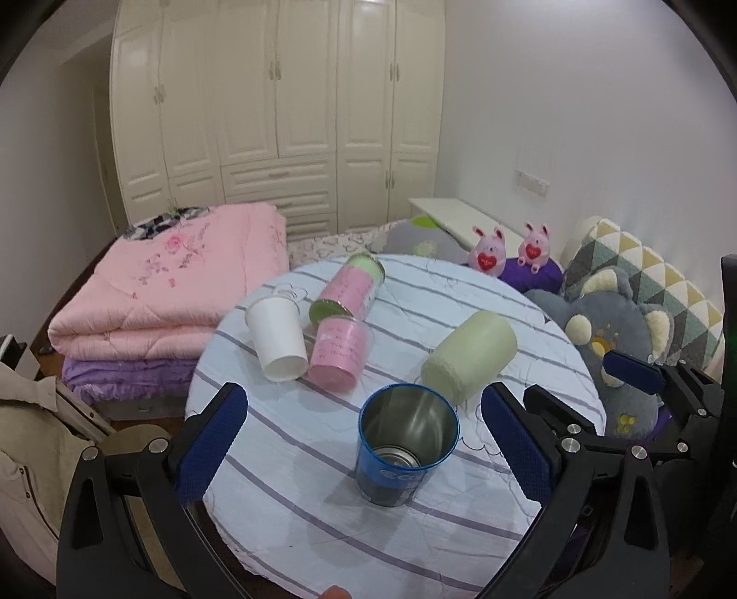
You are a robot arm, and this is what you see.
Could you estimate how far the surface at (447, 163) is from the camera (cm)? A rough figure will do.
183 cm, roughly.
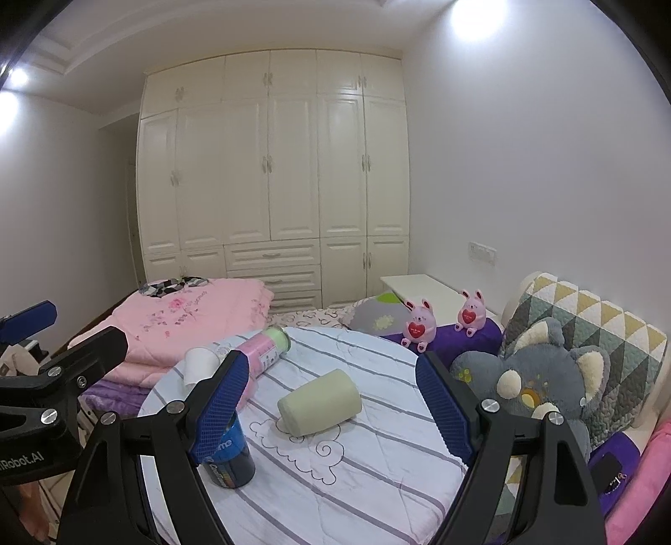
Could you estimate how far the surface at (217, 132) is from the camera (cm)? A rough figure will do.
166 cm, roughly.
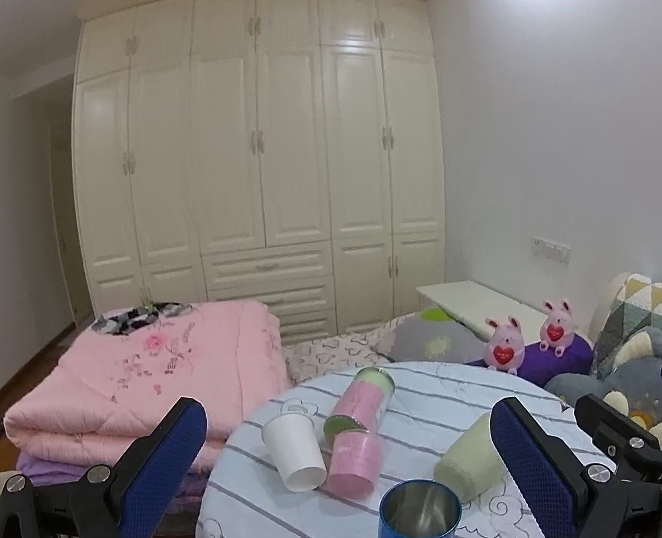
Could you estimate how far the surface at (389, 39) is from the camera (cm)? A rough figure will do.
190 cm, roughly.
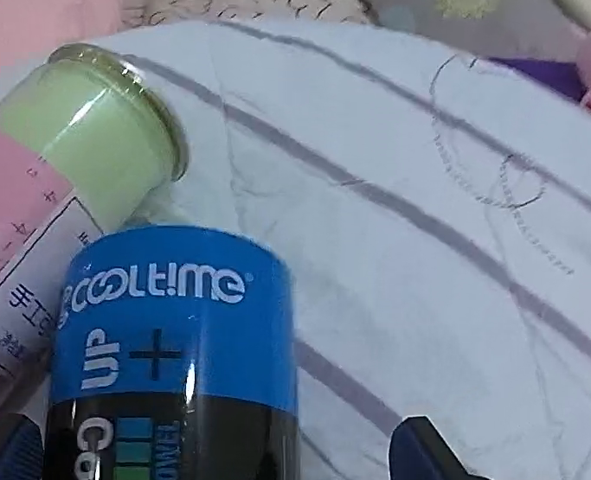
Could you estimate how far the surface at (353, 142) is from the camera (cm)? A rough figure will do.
22 cm, roughly.
